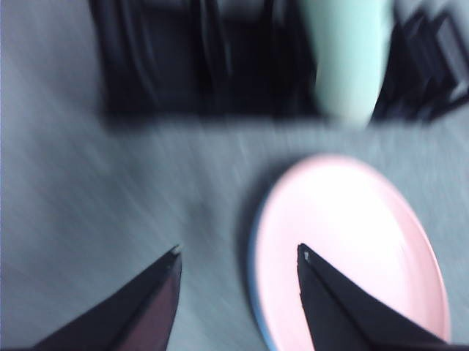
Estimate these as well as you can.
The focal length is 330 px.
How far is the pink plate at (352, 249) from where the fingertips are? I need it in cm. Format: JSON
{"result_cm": 22.6}

